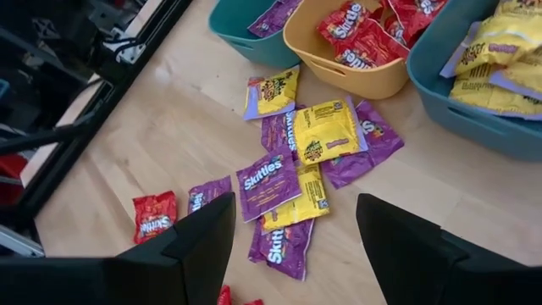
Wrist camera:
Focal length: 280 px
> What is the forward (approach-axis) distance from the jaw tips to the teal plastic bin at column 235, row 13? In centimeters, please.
37.6
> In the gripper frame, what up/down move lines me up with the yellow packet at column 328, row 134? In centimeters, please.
down by 3.3
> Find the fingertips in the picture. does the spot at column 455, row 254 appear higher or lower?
lower
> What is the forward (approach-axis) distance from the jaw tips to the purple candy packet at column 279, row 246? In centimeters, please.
14.6
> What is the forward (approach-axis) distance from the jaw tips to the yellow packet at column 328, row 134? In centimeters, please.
20.4
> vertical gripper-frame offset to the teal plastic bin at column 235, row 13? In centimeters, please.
up by 11.1
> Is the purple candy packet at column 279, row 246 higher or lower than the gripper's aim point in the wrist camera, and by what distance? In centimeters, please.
down by 14.1
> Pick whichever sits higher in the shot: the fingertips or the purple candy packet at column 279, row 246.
the fingertips
